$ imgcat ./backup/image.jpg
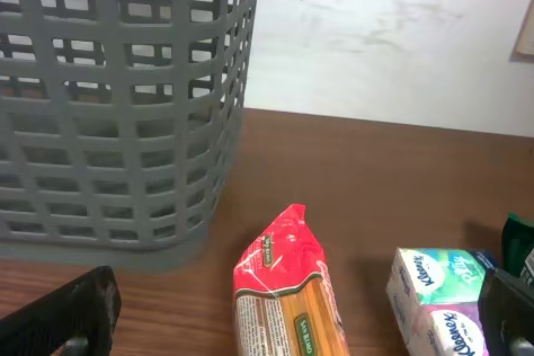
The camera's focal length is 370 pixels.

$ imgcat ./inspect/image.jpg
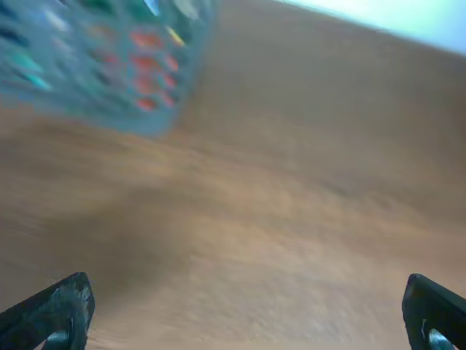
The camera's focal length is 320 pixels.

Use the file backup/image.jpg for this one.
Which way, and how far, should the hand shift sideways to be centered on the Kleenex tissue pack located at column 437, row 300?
0.088 metres to the right, roughly.
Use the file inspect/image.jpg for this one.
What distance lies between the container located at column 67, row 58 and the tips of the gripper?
0.245 metres.
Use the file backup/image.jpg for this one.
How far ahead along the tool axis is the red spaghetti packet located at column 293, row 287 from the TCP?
Approximately 0.116 metres.
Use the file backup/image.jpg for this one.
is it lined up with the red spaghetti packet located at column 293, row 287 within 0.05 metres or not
Nope.
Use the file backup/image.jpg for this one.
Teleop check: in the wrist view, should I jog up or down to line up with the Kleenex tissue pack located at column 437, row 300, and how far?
0.112 metres down relative to the gripper axis.
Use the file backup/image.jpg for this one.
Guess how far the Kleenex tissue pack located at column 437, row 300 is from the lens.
The depth is 0.232 metres.
